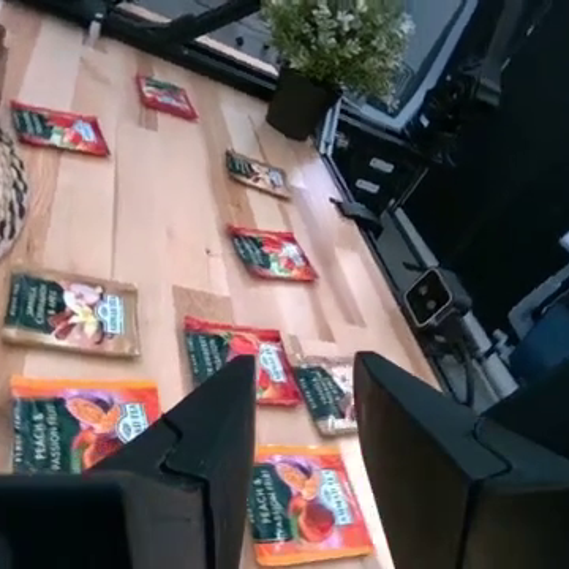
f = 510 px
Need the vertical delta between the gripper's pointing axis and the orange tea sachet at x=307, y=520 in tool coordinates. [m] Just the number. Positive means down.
+0.156
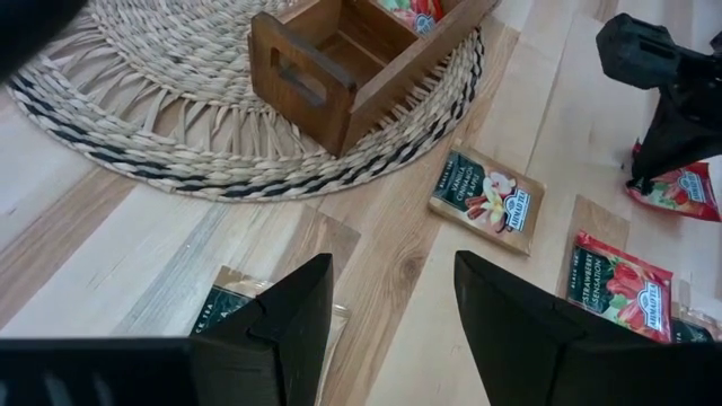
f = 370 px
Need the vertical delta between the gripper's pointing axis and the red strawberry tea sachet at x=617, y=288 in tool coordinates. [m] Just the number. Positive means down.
+0.081
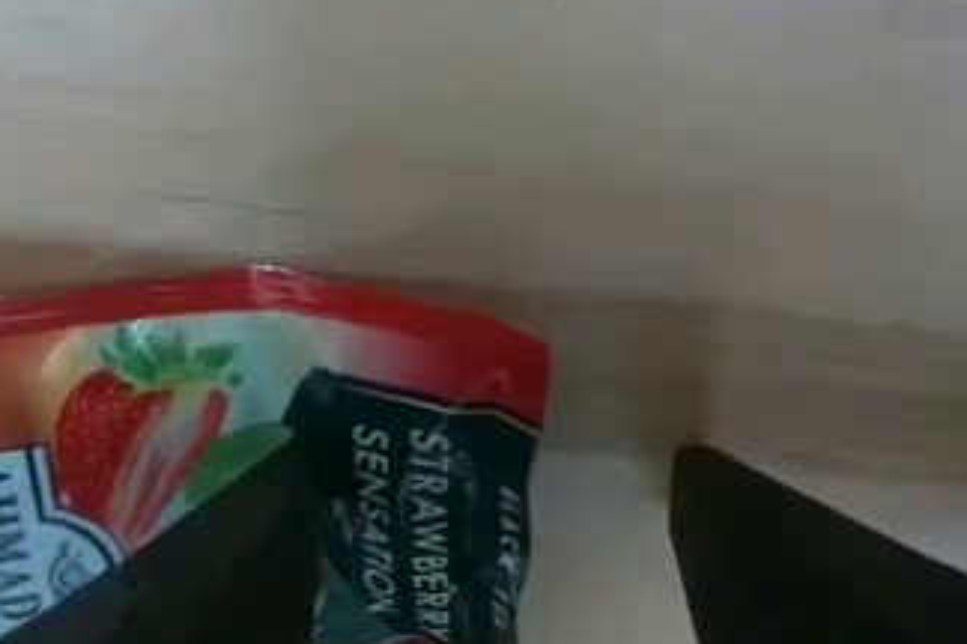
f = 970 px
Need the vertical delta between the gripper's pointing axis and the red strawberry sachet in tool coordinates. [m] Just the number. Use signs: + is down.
-0.011
